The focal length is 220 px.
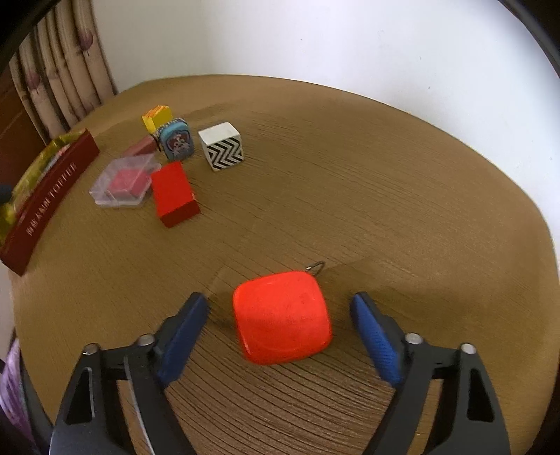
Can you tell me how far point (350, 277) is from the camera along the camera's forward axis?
129 millimetres

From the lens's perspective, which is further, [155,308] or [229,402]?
[155,308]

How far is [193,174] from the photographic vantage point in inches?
7.23

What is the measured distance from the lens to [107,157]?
218 mm

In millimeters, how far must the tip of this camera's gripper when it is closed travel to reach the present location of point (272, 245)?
35

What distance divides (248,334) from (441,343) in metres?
0.119

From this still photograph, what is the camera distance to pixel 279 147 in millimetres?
201

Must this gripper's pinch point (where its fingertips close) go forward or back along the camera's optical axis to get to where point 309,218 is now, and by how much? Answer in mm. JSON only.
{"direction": "forward", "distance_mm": 25}

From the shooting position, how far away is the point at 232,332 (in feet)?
0.368

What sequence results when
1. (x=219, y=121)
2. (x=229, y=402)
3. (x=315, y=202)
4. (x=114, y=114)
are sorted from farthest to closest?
(x=114, y=114)
(x=219, y=121)
(x=315, y=202)
(x=229, y=402)

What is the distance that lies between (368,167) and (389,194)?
0.118 feet

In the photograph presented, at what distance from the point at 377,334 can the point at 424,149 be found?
0.786 feet

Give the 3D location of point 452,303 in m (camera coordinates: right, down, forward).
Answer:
(0.118, 0.046, 0.112)

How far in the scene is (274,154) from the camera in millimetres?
195

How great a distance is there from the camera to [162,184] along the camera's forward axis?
0.513ft

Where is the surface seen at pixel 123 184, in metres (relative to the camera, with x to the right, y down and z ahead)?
(-0.142, -0.048, 0.152)

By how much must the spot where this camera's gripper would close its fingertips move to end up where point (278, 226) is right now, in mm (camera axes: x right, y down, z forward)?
(-3, -45, 21)

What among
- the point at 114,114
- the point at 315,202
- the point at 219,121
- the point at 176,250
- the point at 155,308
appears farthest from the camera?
the point at 114,114

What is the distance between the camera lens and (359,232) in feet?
0.480

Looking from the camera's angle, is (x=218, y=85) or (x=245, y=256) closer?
(x=245, y=256)

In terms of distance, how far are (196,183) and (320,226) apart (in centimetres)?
11.2

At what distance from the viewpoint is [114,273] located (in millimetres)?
130

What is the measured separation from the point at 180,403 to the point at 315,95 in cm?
38.5

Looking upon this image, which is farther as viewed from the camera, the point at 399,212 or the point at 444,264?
the point at 399,212

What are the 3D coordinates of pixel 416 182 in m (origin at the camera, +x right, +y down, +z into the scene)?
(0.130, -0.054, 0.177)

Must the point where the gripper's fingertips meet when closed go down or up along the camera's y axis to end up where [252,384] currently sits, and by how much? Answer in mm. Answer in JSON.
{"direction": "down", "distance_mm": 41}

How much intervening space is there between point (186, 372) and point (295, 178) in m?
0.163
